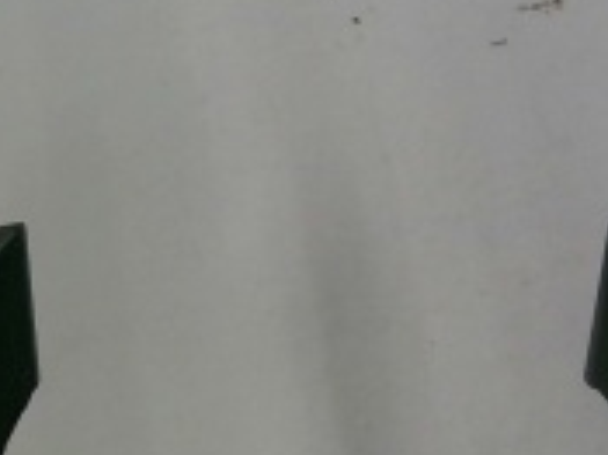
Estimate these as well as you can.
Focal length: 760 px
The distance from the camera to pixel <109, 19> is 22.6 centimeters.
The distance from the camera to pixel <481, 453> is 20.4 centimeters.
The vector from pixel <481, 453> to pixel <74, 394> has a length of 11.3 centimeters.
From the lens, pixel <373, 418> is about 20.6 centimeters away.
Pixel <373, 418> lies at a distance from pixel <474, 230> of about 5.8 centimeters.
